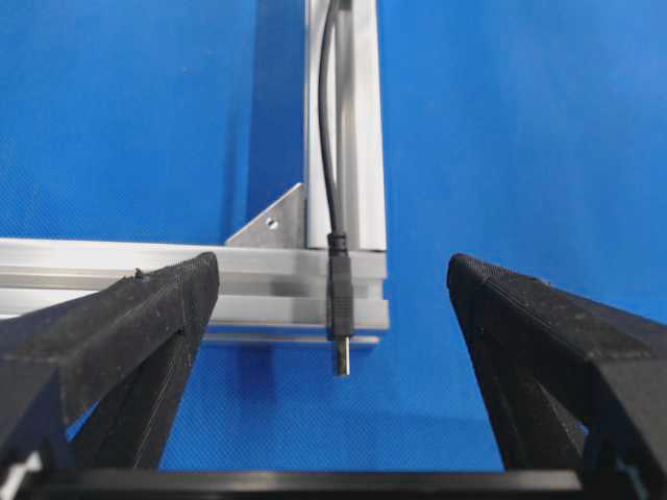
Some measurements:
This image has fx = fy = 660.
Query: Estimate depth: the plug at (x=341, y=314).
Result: It's roughly 22 cm from the lens.
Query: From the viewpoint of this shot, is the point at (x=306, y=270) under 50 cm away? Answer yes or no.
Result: yes
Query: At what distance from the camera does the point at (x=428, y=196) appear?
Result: Approximately 28 cm.
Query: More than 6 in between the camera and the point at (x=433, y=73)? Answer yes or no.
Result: yes
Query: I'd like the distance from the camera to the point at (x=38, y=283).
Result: Somewhere near 23 cm.
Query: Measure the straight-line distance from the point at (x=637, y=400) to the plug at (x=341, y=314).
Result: 15 cm or so.
